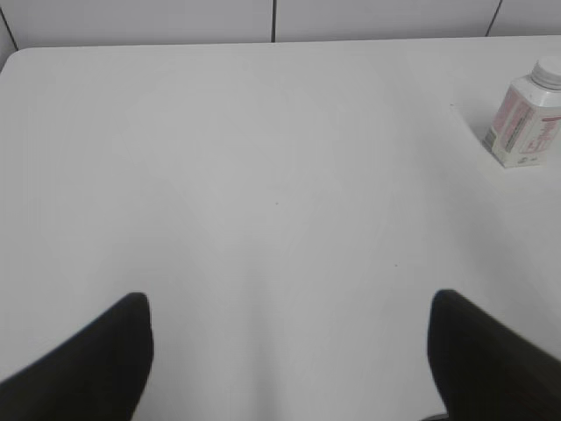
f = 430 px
From the camera, how far is point 69,165? Roughly is fine. Tell me briefly.
Roughly 51 cm from the viewpoint.
Say the depth of point 361,134. Roughly is fine. Tell me briefly.
57 cm, roughly.
If you measured straight from point 361,134 to point 69,165 with a ruler, what would you get? Roughly is fine. Tell me briefly.
approx 36 cm
Point 179,261 from point 232,17, distance? Roughly is fine. Tell me briefly.
44 cm
I want to know how far point 457,232 is from the camera. Roughly is fine. Tell me briefly.
Roughly 46 cm from the viewpoint.
From where the camera stands, is point 401,313 or point 383,221 closer? Answer in a sentence.
Point 401,313 sits closer.
